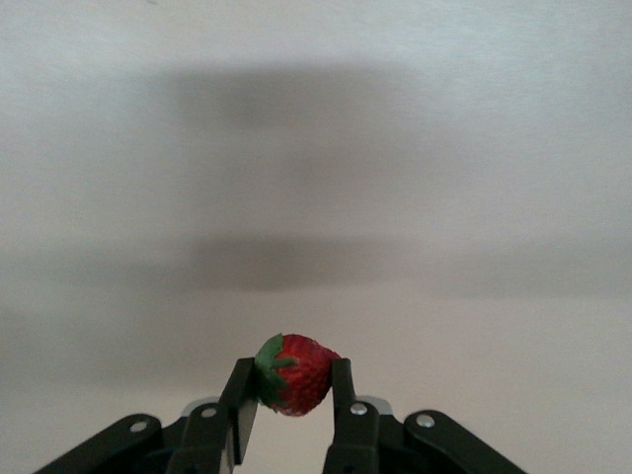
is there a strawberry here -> yes
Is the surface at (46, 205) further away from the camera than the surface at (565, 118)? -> yes
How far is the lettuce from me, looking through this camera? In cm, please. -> not found
